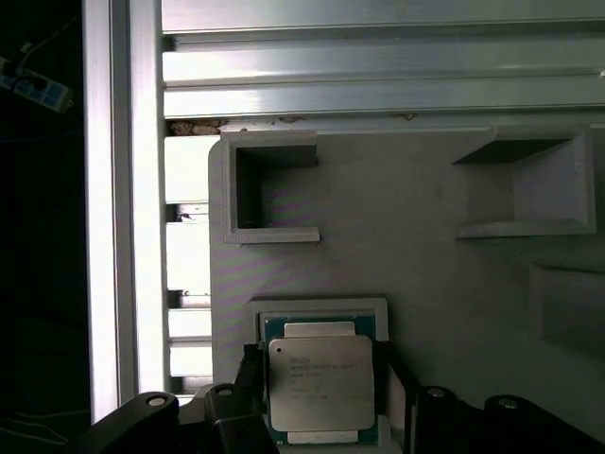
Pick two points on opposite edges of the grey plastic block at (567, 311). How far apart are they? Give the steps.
True size ≈ 3.1 cm
Endpoints: (567, 270), (567, 347)
Size in pixels = 347 - 270 = 77 px
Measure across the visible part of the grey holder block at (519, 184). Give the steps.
True size ≈ 4.5 cm
Endpoints: (476, 186), (594, 182)
Size in pixels = sqrt((594 - 476)^2 + (186 - 182)^2) = 118 px
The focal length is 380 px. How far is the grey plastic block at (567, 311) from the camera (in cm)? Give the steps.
Distance = focal length * true size / size in pixels = 380 * 3.1 / 77 = 15.3 cm
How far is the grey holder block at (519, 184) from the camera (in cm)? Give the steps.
Distance = focal length * true size / size in pixels = 380 * 4.5 / 118 = 14.5 cm
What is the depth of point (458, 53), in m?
0.173
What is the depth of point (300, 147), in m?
0.131
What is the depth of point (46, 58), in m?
1.003
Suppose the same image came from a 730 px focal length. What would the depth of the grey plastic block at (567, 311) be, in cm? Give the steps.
Distance = focal length * true size / size in pixels = 730 * 3.1 / 77 = 29.4 cm
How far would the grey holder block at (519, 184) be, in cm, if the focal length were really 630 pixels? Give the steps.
Distance = focal length * true size / size in pixels = 630 * 4.5 / 118 = 24.0 cm
